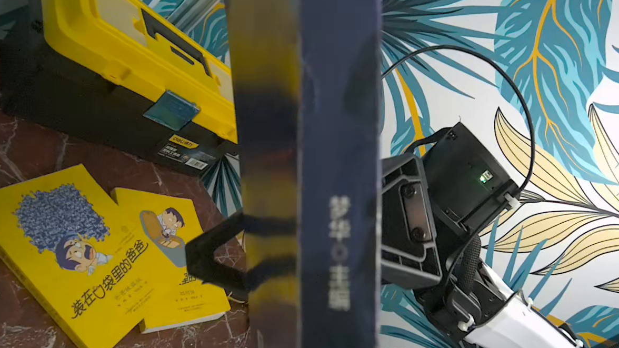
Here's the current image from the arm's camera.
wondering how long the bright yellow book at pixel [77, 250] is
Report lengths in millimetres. 210 mm.
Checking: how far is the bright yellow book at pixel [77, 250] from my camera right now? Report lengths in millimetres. 434 mm.
